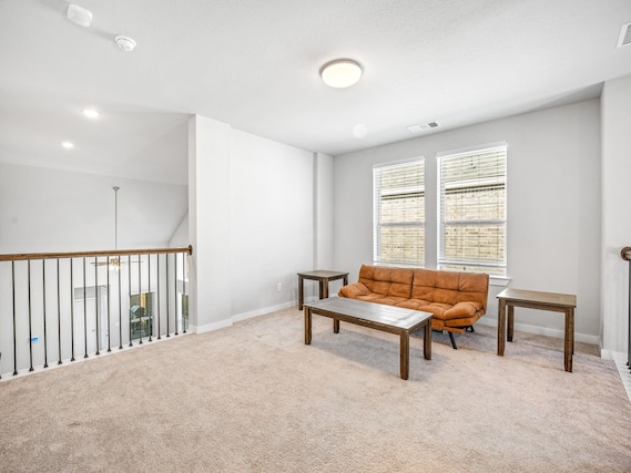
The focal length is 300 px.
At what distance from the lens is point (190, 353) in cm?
311

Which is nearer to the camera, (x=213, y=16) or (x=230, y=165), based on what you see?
(x=213, y=16)

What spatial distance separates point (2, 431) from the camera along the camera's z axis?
6.01 ft

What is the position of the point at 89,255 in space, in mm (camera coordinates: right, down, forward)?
(-2294, 190, 2991)

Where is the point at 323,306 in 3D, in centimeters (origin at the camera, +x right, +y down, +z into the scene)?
(8, 77, 333)

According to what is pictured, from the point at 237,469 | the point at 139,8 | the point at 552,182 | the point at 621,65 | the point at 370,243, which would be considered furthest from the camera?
the point at 370,243

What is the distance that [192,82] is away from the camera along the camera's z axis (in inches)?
116

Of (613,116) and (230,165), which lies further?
(230,165)

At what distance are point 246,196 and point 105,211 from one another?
11.8 ft

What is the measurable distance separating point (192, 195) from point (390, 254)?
322 centimetres

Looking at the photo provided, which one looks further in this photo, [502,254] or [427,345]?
[502,254]

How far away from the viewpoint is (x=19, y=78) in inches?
106

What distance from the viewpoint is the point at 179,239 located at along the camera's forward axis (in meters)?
7.93

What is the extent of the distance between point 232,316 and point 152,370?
5.36ft

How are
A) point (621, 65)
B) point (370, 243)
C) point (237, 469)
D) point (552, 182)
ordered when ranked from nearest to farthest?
point (237, 469), point (621, 65), point (552, 182), point (370, 243)

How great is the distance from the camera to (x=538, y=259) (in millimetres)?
3819

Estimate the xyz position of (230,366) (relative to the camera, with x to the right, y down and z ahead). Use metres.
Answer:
(-0.81, 1.22, 2.82)

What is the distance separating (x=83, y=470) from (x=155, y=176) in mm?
5690

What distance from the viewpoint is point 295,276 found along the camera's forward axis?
5323mm

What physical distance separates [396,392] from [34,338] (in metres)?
8.05

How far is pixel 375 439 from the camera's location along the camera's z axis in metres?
1.84

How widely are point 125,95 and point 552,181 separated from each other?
4.94 metres

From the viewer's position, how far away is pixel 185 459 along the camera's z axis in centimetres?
165
